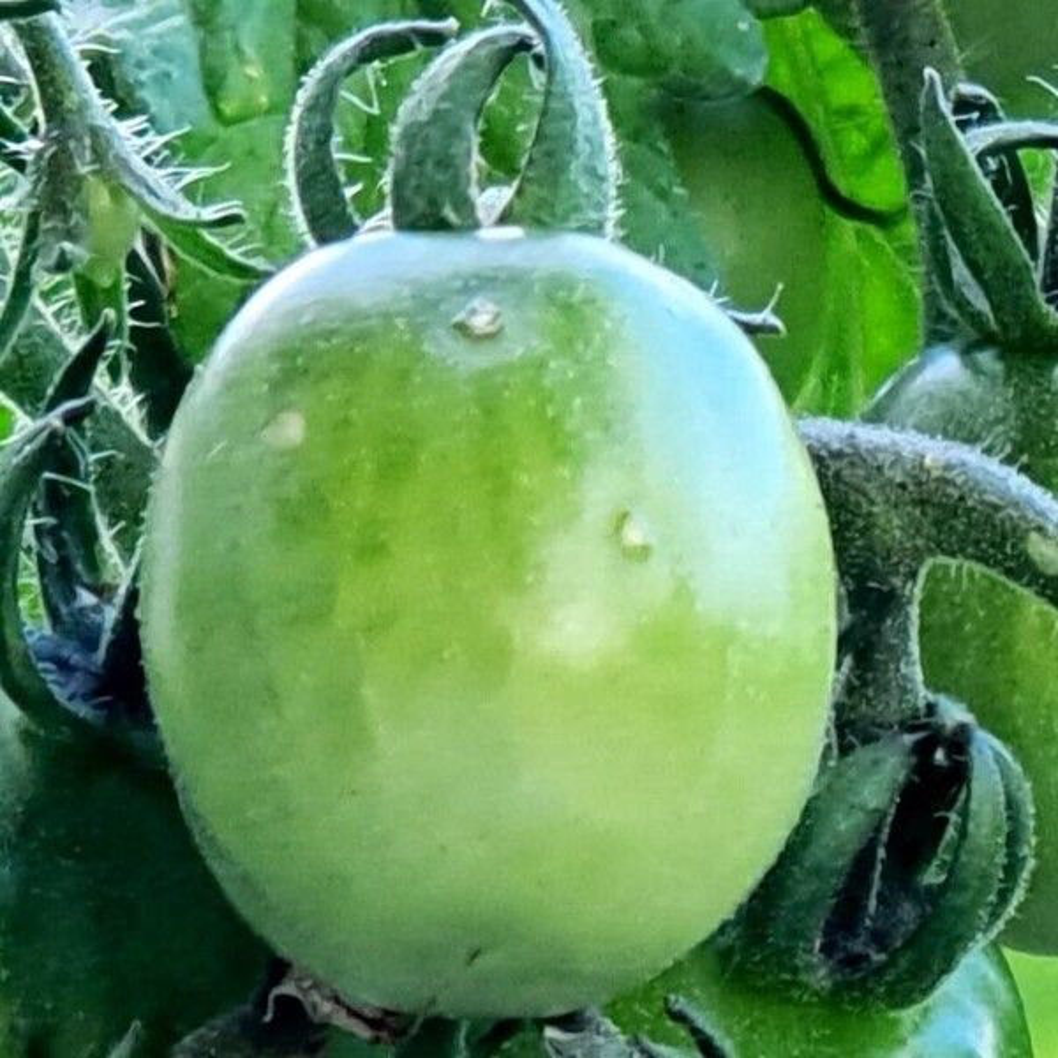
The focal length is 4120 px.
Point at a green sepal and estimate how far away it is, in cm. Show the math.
Position in the image: (951, 896)
Edges: (905, 1005), (990, 748)
Span in pixels = √((990 - 905)² + (1005 - 748)²) = 271 px
Real span ≈ 1.3 cm
Depth = focal length × real span / span in pixels = 4120 × 1.3 / 271 = 19.8 cm
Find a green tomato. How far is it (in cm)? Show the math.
Position in the image: (487, 619)
Edges: (466, 238), (508, 1011)
Span in pixels = √((508 - 466)² + (1011 - 238)²) = 774 px
Real span ≈ 3.1 cm
Depth = focal length × real span / span in pixels = 4120 × 3.1 / 774 = 16.5 cm
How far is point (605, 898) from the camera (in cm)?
16.8
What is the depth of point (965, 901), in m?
0.192
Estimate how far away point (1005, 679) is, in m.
0.221
